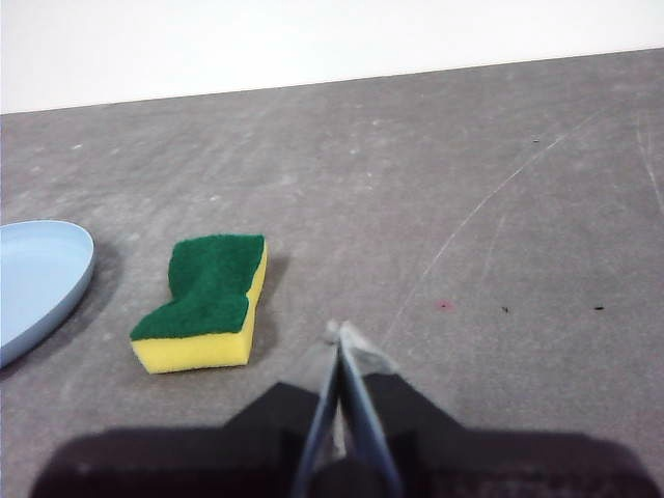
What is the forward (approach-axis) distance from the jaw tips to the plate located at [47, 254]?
26.7 centimetres

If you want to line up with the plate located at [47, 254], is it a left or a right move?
Left

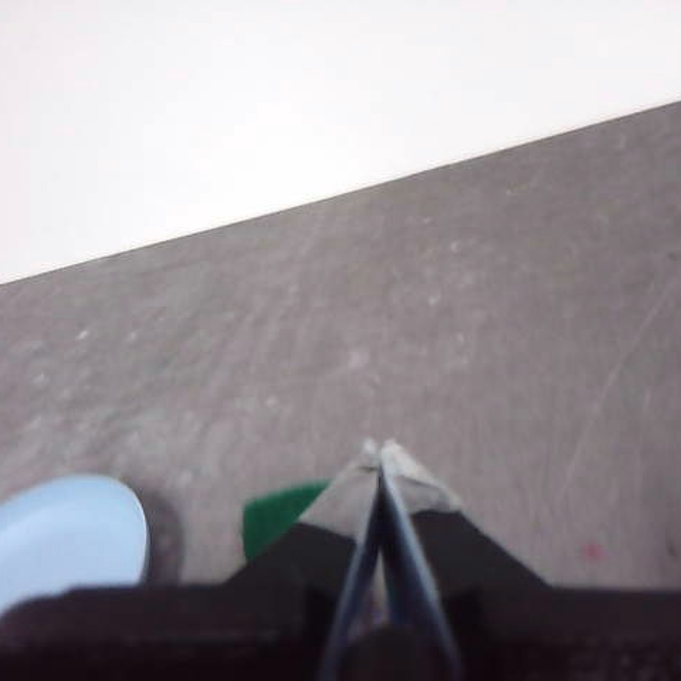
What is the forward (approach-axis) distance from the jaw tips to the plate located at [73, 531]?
26.2 centimetres

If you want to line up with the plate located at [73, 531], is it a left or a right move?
Left

